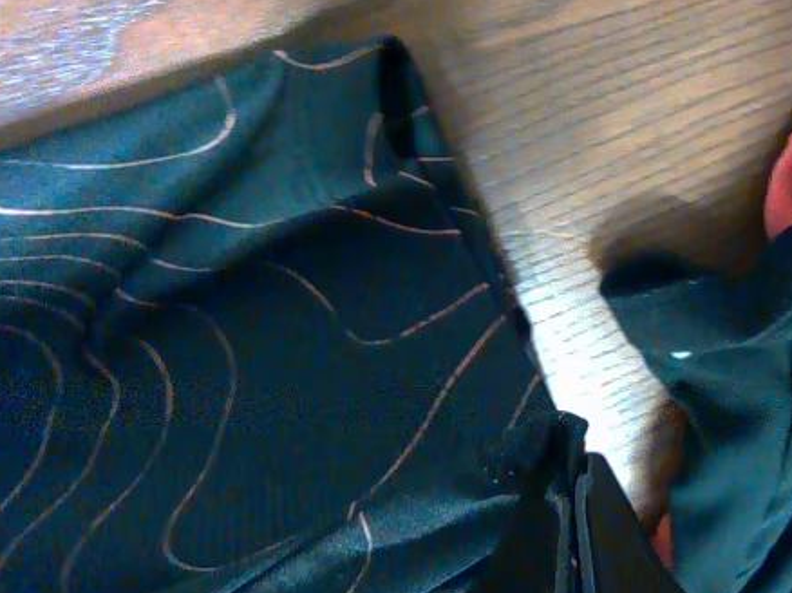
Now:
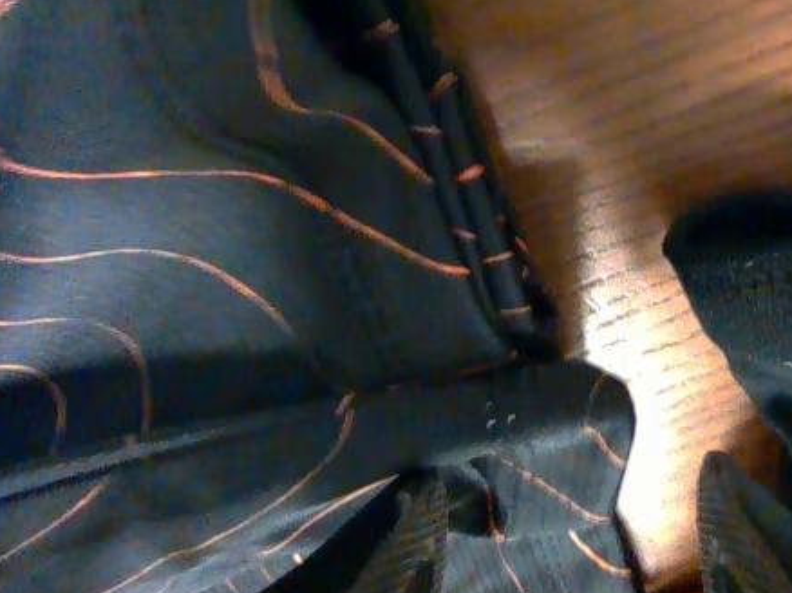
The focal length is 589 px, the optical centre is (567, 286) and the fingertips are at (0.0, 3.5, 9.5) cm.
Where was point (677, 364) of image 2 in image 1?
[614, 365]
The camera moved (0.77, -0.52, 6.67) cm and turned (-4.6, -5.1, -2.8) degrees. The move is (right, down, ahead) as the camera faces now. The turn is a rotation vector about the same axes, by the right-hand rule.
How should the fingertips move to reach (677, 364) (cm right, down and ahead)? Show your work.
In image 1: (614, 365)
Lens distortion: small
With the camera's turn undone = (614, 365) rotated by (4.6, 5.1, 2.8) degrees = (664, 321)
Parallax in y = 321 - 364 = -43 px
Pixels from centre = 321 - 286 = 35 px
Depth = (focal length * move down - pixels from centre * move ahead) / parallax = (589 * (-0.52) - 35 * 6.67) / (-43) = (-306.28 - 233.45) / (-43) = -539.73 / (-43) = 12.6 cm
Right of the camera = (x - centre x) * depth / focal length = (677 - 567) * 12.6 / 589 = 2.4 cm
Down from the camera = (y - centre y) * depth / focal length = (364 - 286) * 12.6 / 589 = 1.7 cm
Offset = (right, down, depth) - fingertips = (2.4, 1.7, 12.6) - (0.0, 3.5, 9.5) = (2.4, -1.8, 3.1) cm
Between the fingers? no
